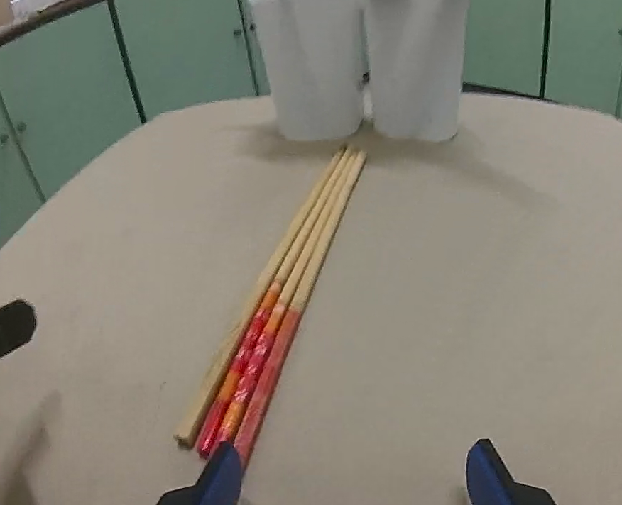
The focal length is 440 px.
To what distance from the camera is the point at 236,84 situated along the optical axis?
5.331ft

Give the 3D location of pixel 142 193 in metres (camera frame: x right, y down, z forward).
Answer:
(-0.132, -0.050, 0.324)

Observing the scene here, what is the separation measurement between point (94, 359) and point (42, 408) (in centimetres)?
3.6

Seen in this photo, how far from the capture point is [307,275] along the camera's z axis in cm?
20.1

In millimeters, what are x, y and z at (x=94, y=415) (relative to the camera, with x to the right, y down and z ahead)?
(-94, 65, 160)

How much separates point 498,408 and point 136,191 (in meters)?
0.30

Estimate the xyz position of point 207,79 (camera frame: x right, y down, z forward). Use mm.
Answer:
(-392, -659, 1522)

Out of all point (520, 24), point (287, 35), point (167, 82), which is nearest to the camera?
point (287, 35)

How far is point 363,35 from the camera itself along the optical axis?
0.28m

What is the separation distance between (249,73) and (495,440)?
174.0 centimetres

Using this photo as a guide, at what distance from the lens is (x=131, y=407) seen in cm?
16.1

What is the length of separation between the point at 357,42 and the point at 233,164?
12.9 centimetres

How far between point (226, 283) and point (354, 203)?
0.293 ft

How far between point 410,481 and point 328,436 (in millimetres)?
32

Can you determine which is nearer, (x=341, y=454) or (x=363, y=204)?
(x=341, y=454)

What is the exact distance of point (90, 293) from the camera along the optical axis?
231 mm

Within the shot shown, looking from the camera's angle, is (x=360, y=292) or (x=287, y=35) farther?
(x=287, y=35)

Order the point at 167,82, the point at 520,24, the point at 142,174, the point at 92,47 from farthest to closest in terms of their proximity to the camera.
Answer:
the point at 520,24 → the point at 167,82 → the point at 92,47 → the point at 142,174

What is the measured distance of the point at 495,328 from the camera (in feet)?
0.54

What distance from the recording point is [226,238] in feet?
0.80

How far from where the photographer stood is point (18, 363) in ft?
0.64

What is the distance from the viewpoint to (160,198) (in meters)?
0.31

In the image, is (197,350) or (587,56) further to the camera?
(587,56)
